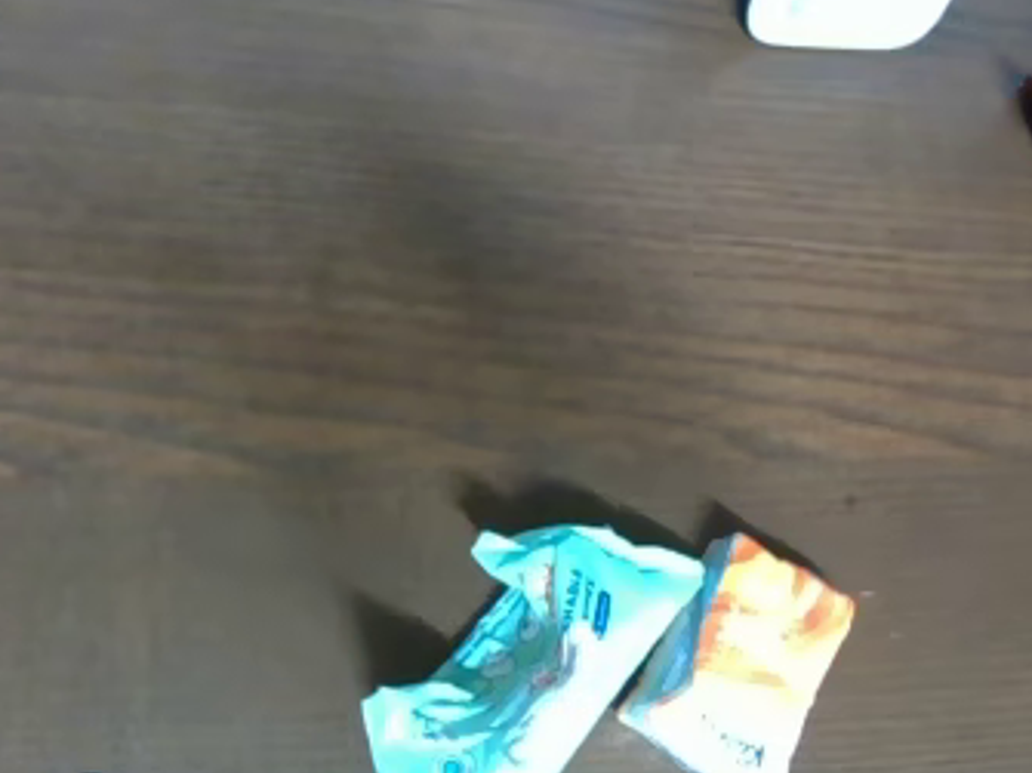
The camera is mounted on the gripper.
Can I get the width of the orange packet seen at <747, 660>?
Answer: The real width of the orange packet seen at <747, 660> is roughly 5.2 centimeters.
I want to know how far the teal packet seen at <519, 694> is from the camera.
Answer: Relative to the camera, the teal packet seen at <519, 694> sits at a depth of 30.0 centimeters.
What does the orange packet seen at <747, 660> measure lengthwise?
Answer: The longest visible dimension of the orange packet seen at <747, 660> is 7.7 centimeters.
